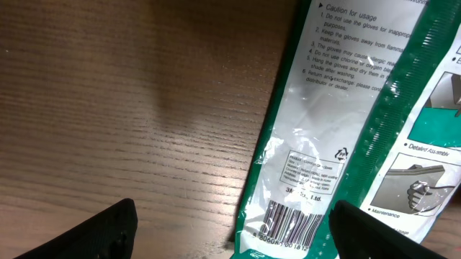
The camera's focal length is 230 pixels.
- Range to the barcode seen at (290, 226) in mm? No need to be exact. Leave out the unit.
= 152
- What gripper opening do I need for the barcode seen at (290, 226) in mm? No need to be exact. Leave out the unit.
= 35
